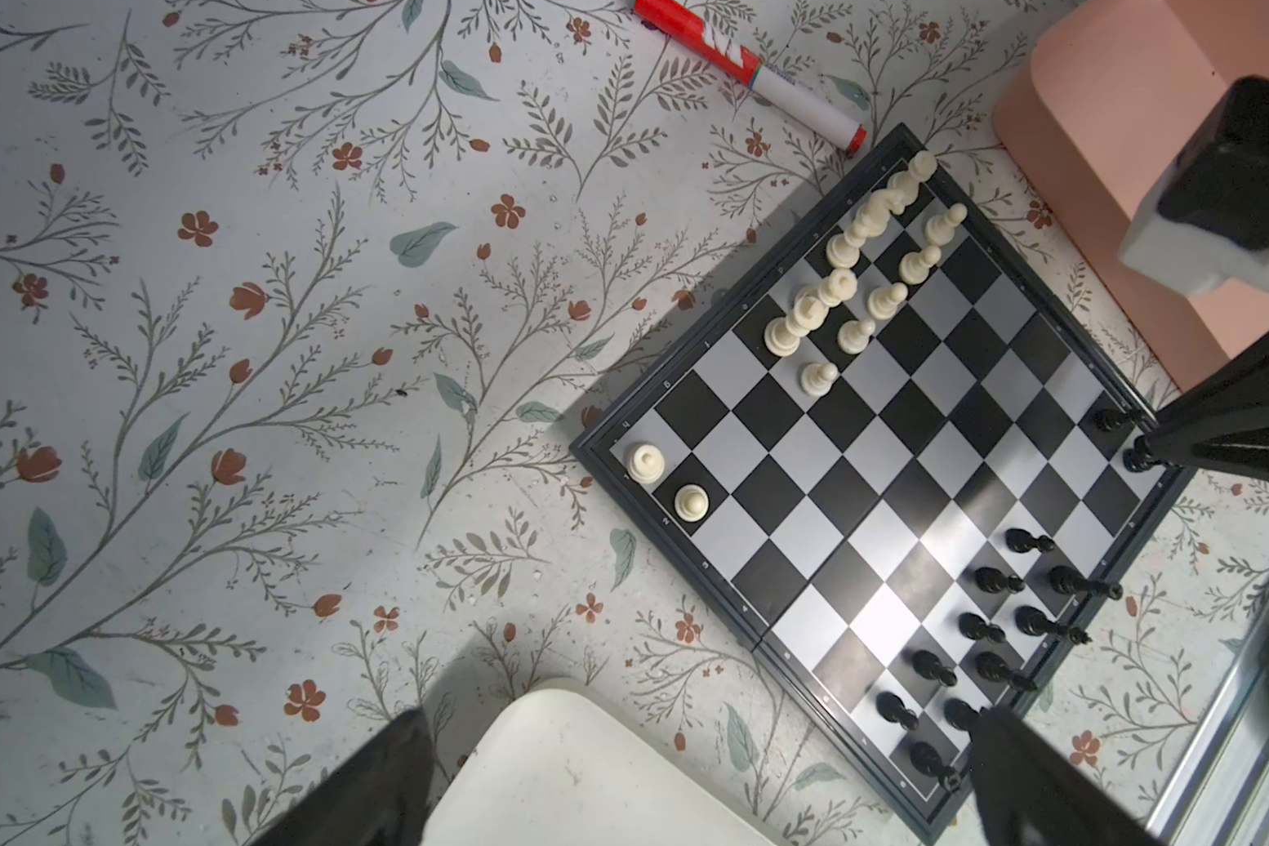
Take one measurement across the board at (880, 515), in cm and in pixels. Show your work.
True size ≈ 24.6 cm
Endpoints: (742, 639), (1084, 332)
Size in pixels = √((1084 - 742)² + (639 - 332)²) = 460 px
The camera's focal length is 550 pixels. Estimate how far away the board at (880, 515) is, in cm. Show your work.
Distance from the camera = focal length · true size / size in pixels = 550 · 24.6 / 460 = 29.4 cm
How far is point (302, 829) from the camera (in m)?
0.068
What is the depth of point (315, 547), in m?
0.255
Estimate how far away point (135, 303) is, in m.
0.254
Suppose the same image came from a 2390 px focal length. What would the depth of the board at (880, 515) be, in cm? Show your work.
Distance from the camera = focal length · true size / size in pixels = 2390 · 24.6 / 460 = 127.8 cm
